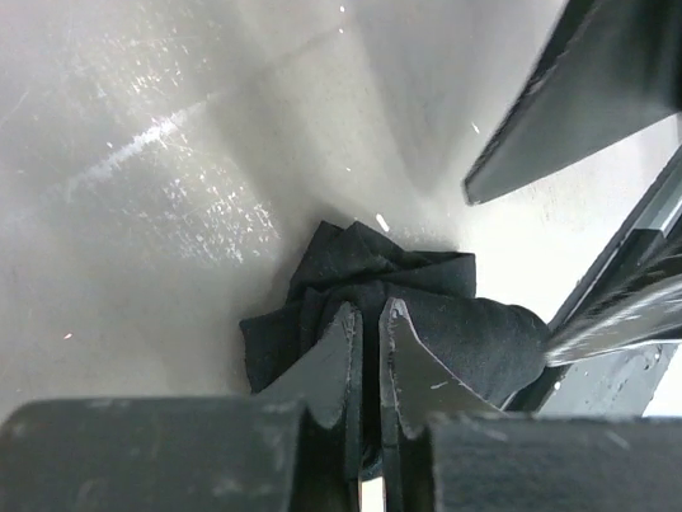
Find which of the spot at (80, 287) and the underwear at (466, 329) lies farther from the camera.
The underwear at (466, 329), I'd say.
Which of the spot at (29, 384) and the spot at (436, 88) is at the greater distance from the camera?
My answer is the spot at (436, 88).
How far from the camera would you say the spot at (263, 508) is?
The depth is 3.1 centimetres.
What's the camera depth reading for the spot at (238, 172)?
About 14.3 centimetres.
